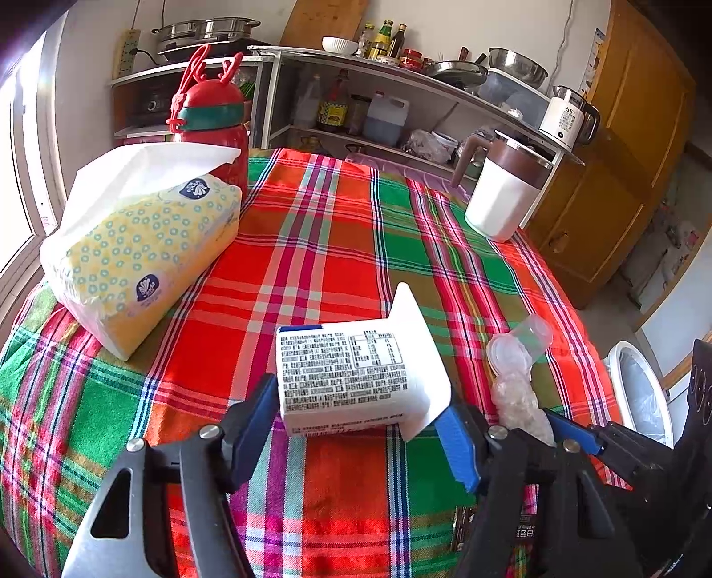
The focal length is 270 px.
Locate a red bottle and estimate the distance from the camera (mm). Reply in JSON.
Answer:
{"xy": [214, 129], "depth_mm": 169}

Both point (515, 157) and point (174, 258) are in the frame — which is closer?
point (174, 258)

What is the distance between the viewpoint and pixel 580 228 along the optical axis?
3.120 feet

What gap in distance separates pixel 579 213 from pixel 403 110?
929 millimetres

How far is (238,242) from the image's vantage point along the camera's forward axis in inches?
8.09

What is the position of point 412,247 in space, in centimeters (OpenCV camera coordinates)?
(5.8, -5.6, 25.6)

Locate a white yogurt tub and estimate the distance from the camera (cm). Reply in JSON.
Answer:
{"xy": [352, 378], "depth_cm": 10.3}

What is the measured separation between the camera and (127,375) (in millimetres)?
111

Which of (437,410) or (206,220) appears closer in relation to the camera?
(437,410)

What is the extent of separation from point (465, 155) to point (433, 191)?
0.074 meters

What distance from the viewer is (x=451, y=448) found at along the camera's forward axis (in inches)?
3.28

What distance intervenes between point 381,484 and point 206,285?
0.163 metres

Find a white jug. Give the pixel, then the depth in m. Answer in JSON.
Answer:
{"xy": [503, 191], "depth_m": 0.276}

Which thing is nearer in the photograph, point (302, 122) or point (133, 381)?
point (133, 381)

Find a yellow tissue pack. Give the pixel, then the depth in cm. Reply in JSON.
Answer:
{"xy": [147, 249], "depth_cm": 11.7}

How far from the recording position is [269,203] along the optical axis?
0.253m

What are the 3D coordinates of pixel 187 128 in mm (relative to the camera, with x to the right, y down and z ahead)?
(-133, -144, 158)

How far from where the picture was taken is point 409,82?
2.203ft

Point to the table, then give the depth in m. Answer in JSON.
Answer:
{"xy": [312, 249], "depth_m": 0.218}

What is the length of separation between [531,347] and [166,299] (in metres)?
0.238

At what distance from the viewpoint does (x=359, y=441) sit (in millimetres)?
128

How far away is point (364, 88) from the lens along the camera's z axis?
874 mm

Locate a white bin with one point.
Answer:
[641, 391]
